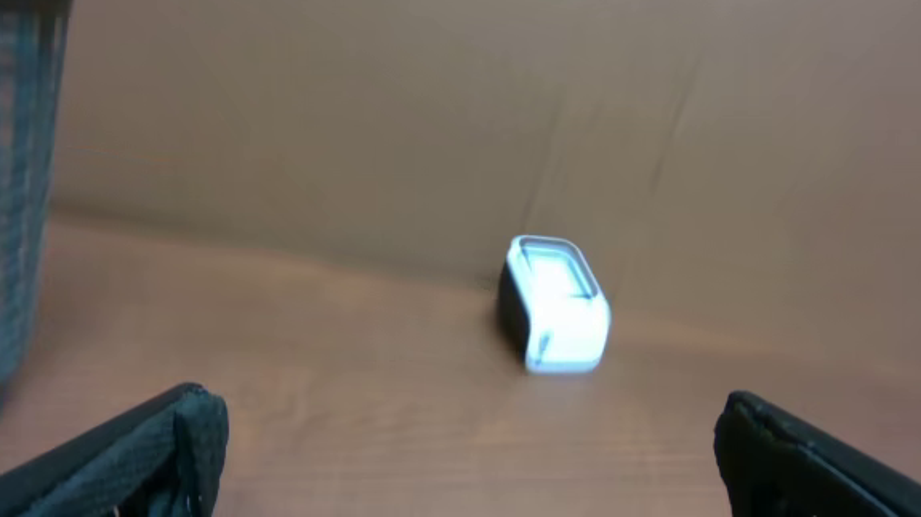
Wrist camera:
How far are the fingers' ends from the grey basket @ (10, 7)?

26.7 centimeters

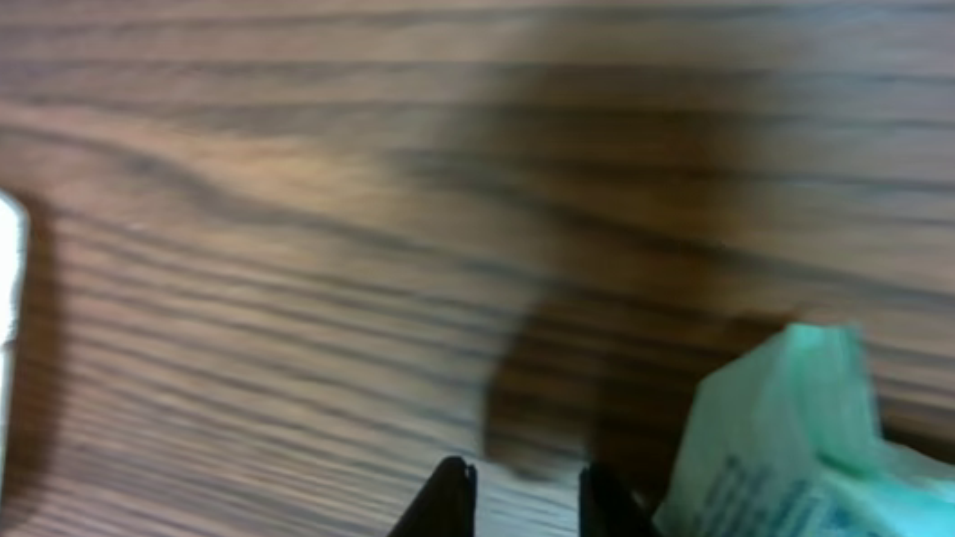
How far are the fingers' ends from the green packet @ (811, 514)?

4.0 centimeters

